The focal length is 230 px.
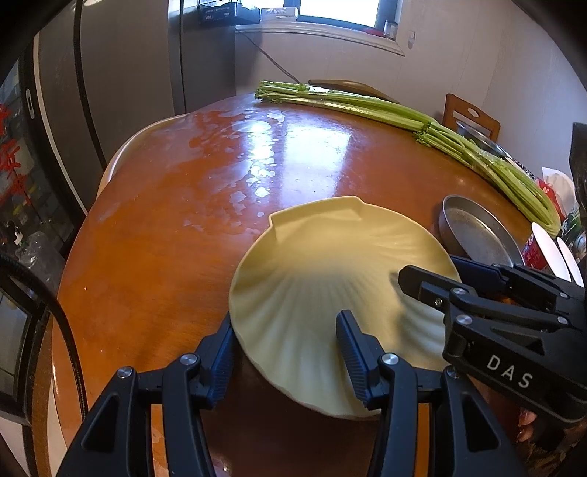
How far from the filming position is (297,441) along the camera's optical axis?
82mm

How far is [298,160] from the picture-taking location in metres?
0.256

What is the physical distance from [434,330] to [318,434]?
0.095 metres

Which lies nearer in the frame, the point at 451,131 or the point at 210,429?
the point at 210,429

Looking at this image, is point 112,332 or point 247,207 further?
point 247,207

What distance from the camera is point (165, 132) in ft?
1.016

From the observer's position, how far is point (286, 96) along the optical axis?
419 millimetres

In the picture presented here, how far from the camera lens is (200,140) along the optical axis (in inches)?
11.18

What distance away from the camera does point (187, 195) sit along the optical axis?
19.9 centimetres

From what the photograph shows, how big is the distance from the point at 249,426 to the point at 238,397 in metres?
0.018

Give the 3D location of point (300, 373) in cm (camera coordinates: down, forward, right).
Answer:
(6.6, 9.6, 0.4)

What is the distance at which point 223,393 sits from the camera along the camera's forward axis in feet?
0.233

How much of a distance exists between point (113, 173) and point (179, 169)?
20.5 cm

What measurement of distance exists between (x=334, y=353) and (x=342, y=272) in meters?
0.057

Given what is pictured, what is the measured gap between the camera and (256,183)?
0.715ft

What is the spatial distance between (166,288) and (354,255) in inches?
5.29

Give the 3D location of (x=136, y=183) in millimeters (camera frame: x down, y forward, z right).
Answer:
(-68, 211, -181)

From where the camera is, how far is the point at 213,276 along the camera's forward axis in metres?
0.145

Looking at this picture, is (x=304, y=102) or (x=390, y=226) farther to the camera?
(x=304, y=102)

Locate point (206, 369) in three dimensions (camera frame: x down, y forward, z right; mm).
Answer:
(47, 68, -32)

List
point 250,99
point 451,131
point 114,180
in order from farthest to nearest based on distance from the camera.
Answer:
point 250,99
point 451,131
point 114,180

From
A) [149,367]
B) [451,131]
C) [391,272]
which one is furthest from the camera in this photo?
[451,131]

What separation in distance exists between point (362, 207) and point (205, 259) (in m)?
0.124
